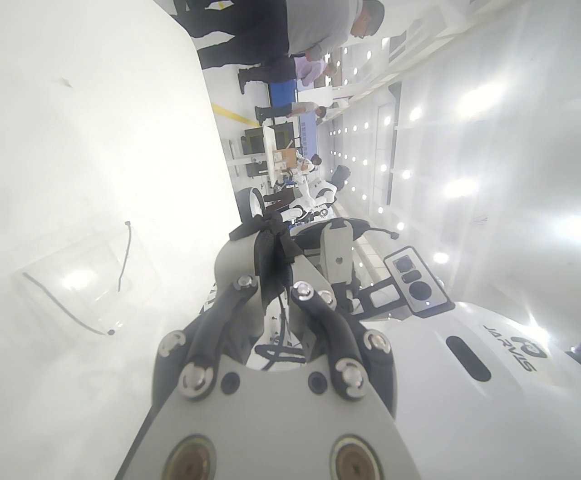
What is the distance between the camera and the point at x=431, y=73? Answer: 3.67m.
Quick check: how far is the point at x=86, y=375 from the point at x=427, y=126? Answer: 5.27m.
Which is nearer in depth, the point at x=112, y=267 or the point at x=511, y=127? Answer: The point at x=112, y=267.
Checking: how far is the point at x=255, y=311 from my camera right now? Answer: 0.09m.
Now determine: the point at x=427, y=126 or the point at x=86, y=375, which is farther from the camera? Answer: The point at x=427, y=126.
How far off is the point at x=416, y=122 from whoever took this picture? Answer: 4.10m.
